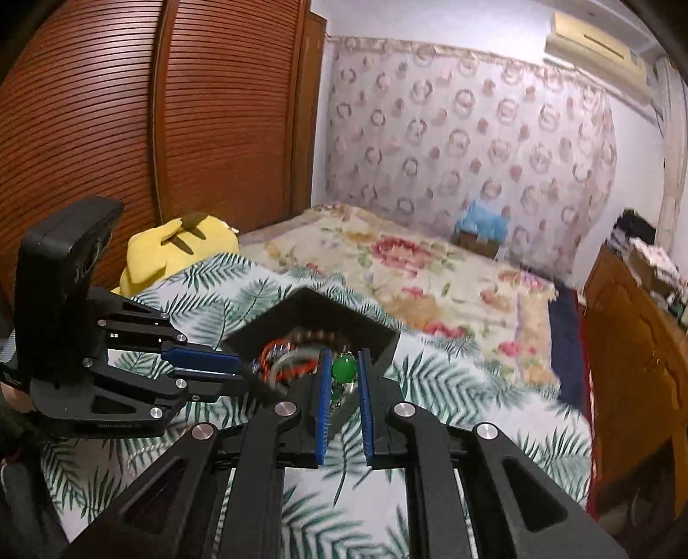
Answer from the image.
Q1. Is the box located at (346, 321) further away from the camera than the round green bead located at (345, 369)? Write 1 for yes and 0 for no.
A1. 1

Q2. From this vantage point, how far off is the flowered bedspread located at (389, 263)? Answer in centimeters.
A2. 108.2

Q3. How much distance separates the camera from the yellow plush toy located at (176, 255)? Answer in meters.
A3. 0.633

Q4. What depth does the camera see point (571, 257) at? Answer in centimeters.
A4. 143.9

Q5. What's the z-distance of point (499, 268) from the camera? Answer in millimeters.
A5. 1130

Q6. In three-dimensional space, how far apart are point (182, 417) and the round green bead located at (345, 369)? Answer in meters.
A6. 0.206

